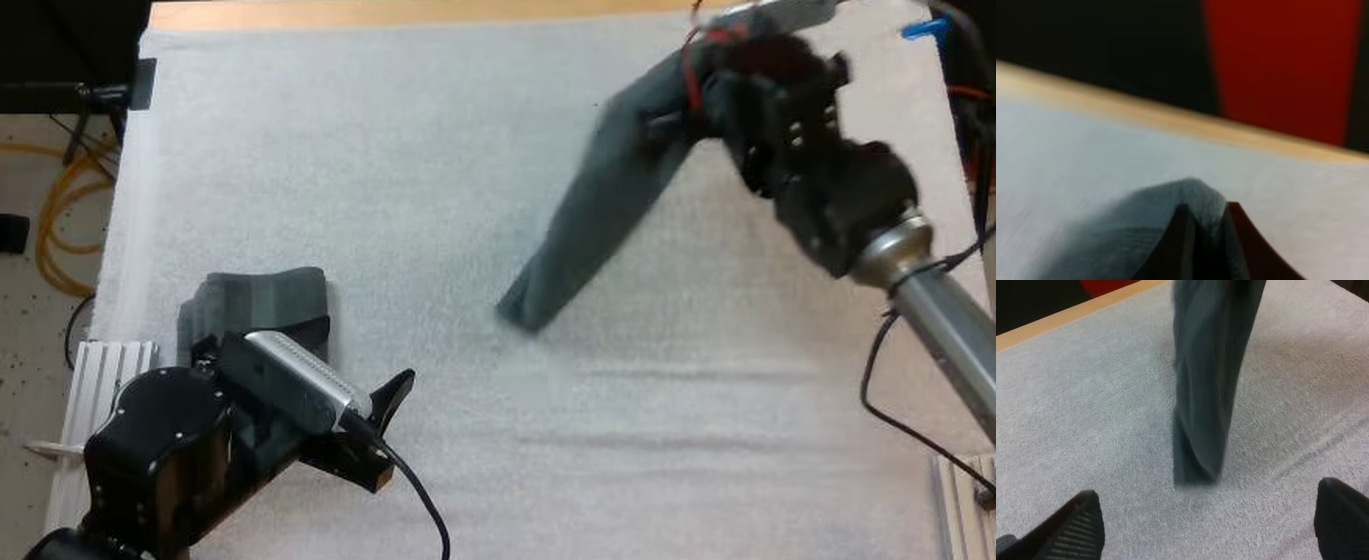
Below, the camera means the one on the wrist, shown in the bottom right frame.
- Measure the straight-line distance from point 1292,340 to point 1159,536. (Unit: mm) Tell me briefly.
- The estimated distance from point 1159,536 to point 1292,340 is 382 millimetres.
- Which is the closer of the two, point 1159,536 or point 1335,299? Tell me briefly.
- The nearer to the camera, of point 1159,536 and point 1335,299, is point 1159,536.
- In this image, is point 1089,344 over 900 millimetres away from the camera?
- No
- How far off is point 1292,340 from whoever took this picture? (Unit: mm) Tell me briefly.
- The range from the camera to point 1292,340 is 584 millimetres.
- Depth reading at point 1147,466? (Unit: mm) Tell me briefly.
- From the lens, point 1147,466 is about 438 millimetres away.
